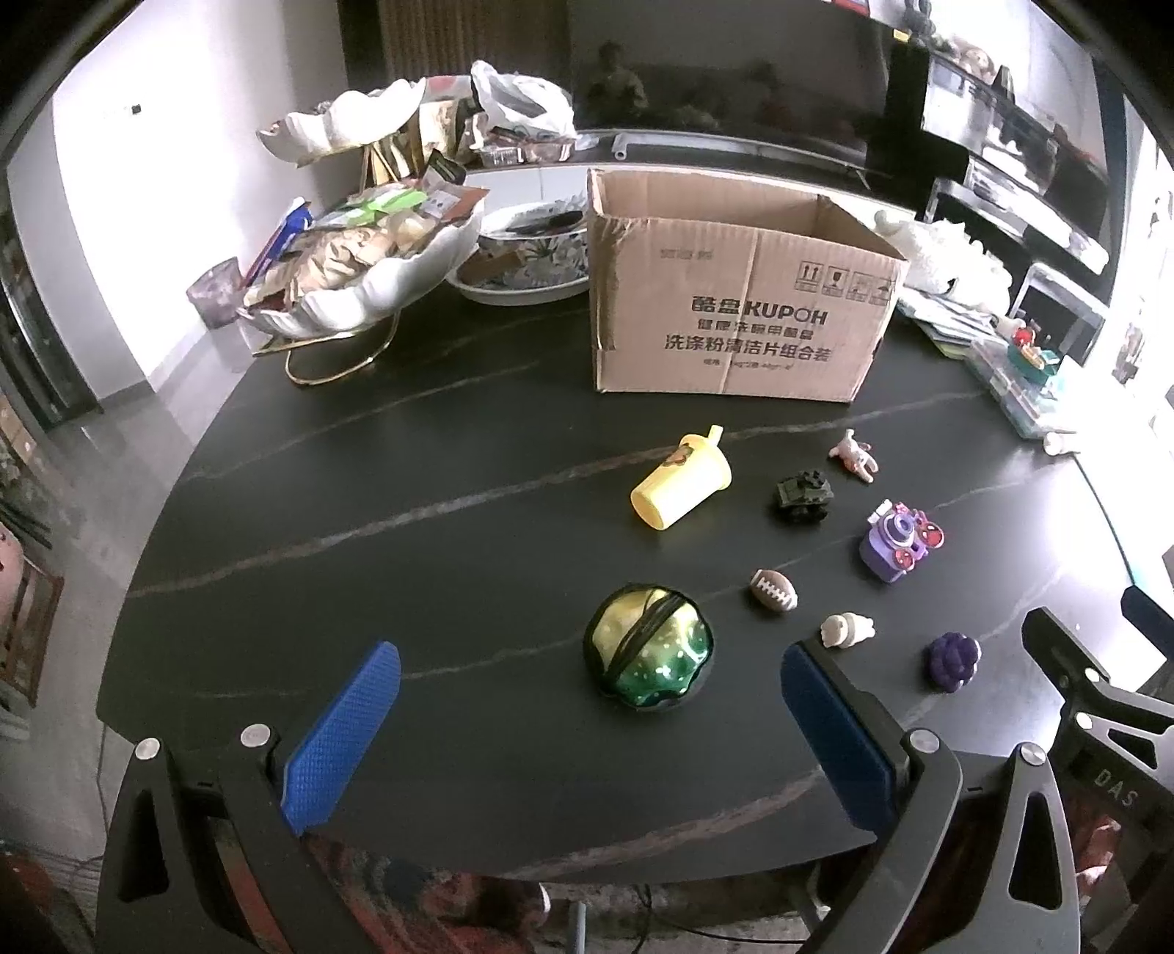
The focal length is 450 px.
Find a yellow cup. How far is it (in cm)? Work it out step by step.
Pixel: (679, 492)
Endpoints: (634, 510), (721, 450)
Span in pixels = sqrt((721 - 634)**2 + (510 - 450)**2) = 106 px
Real span ~ 6.6 cm
Depth = focal length * real span / span in pixels = 450 * 6.6 / 106 = 28.0 cm
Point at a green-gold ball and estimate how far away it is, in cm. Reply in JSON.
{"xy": [648, 656], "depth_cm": 18.3}
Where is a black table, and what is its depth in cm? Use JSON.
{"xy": [366, 528], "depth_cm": 29.1}
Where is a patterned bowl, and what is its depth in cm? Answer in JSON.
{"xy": [525, 250], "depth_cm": 41.5}
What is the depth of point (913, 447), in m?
0.324
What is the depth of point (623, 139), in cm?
117.2
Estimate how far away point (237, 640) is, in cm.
23.8
